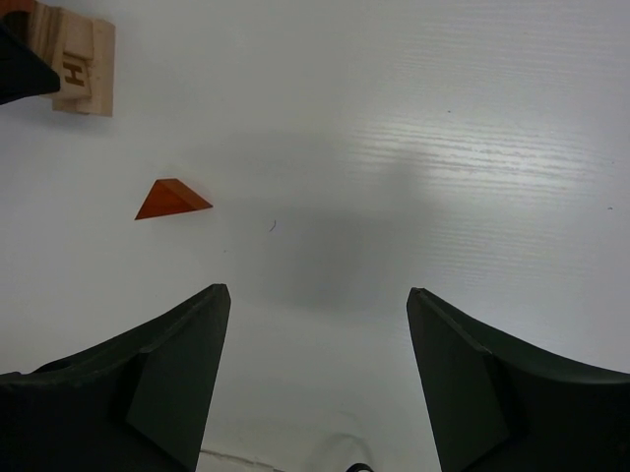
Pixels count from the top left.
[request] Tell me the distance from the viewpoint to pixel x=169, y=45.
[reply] 31.4 cm
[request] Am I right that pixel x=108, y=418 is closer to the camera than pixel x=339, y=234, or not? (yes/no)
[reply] Yes
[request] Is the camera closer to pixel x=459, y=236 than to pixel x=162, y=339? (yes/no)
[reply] No
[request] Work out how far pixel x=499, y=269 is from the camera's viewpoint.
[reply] 29.3 cm
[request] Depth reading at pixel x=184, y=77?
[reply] 31.6 cm
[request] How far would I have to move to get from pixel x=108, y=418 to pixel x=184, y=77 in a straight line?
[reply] 30.9 cm
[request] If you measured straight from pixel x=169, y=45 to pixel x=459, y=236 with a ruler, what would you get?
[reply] 27.8 cm
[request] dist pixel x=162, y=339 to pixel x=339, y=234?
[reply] 23.1 cm
